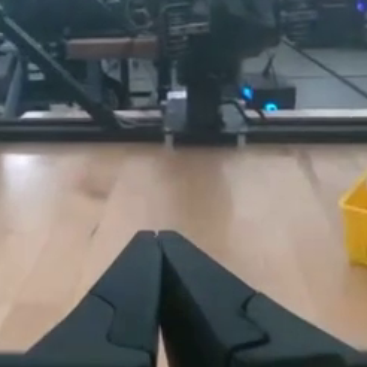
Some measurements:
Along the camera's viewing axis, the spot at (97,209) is 53 centimeters out.
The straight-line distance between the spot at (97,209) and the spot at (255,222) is 17 centimeters.
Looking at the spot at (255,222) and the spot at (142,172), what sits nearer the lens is the spot at (255,222).
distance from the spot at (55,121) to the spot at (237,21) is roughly 37 centimeters
